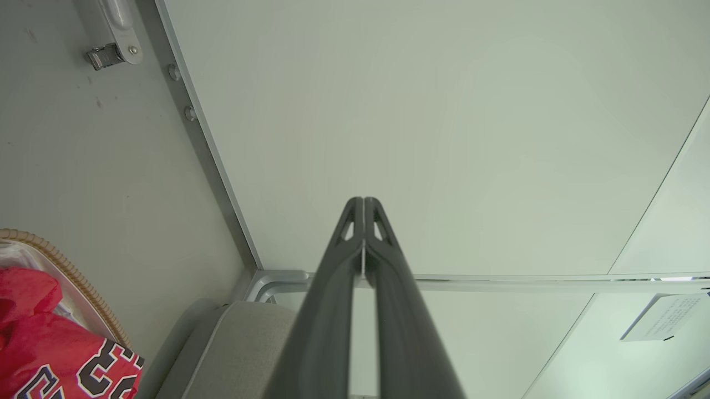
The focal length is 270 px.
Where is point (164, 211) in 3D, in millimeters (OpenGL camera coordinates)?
(-446, -53, -619)

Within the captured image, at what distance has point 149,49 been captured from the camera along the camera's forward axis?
578mm

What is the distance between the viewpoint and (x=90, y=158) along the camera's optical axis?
0.456 meters

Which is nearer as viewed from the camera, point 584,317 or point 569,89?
point 569,89

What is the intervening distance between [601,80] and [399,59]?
1.276ft

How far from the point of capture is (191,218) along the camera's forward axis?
0.707 m

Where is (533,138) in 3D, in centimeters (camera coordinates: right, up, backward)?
(38.5, 11.1, -57.8)

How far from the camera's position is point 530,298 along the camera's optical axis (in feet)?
2.742

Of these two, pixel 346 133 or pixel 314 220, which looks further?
pixel 314 220

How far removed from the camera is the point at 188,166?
69.8cm

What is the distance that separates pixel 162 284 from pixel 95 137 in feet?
1.131

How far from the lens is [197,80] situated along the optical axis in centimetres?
59.9

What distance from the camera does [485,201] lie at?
686mm

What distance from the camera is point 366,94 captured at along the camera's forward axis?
58.4 cm

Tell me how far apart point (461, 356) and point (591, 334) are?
0.453 meters

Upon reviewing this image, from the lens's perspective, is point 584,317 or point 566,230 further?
point 584,317

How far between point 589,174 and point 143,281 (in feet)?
3.326
